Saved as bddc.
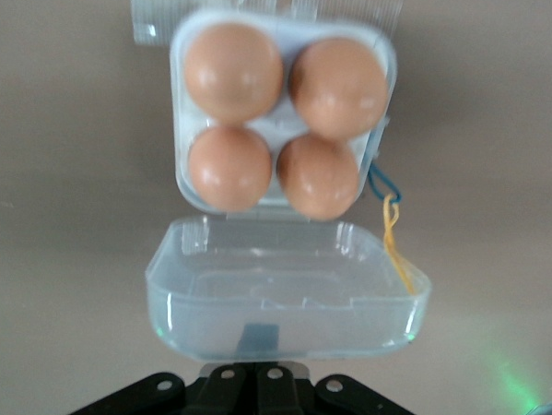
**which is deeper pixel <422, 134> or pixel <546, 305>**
pixel <546, 305>

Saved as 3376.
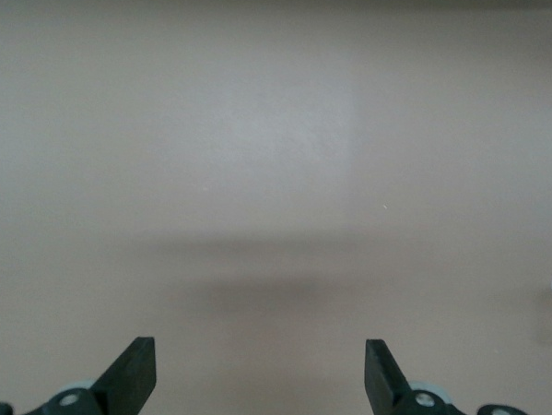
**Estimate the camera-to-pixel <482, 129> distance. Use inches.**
22

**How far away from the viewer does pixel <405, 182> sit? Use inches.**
22

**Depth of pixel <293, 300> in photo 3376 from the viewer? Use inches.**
22

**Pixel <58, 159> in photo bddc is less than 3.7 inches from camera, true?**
No

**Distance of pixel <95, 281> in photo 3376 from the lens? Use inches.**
22

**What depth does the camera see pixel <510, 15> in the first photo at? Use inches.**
8

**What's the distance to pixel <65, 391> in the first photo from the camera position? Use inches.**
14

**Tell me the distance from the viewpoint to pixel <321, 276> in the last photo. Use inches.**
22

